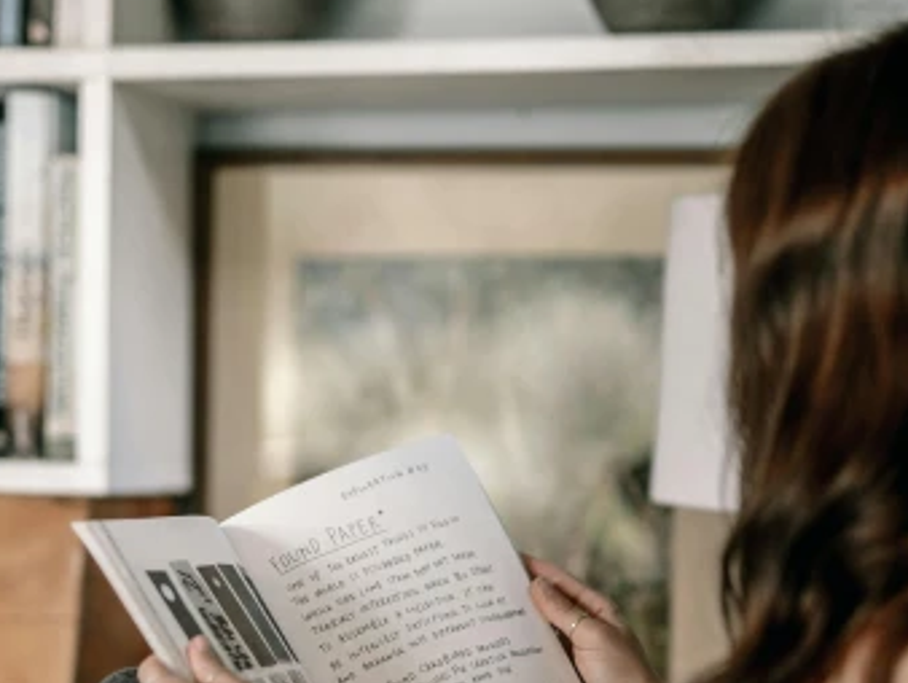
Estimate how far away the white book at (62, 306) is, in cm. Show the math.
Endpoints: (62, 153), (59, 460)
True size ≈ 25.8 cm
Size in the image = √((62 - 59)² + (460 - 153)²) = 307 px
Focal length ≈ 2340 px
Depth = focal length × true size / size in the image = 2340 × 25.8 / 307 = 196.7 cm
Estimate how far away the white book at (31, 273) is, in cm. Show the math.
Endpoints: (33, 90), (24, 456)
True size ≈ 31.0 cm
Size in the image = √((33 - 24)² + (456 - 90)²) = 366 px
Depth = focal length × true size / size in the image = 2340 × 31.0 / 366 = 198.2 cm
